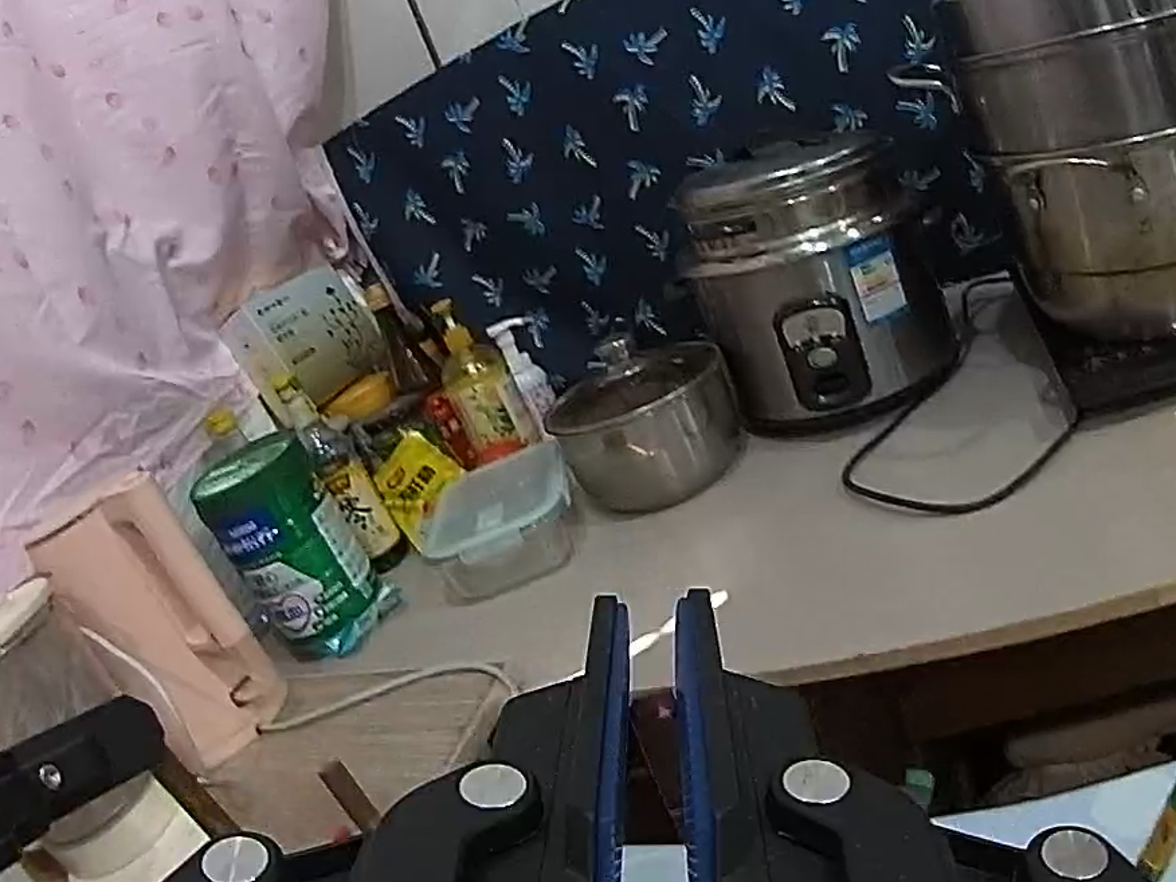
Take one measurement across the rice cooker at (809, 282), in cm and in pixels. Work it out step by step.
Physical size ≈ 22.4 cm
Opposite edges: (705, 326), (921, 237)
Size in the image = sqrt((921 - 705)^2 + (326 - 237)^2) = 234 px
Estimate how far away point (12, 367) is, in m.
0.60
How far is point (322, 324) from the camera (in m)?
1.06
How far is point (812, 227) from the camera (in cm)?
71.9
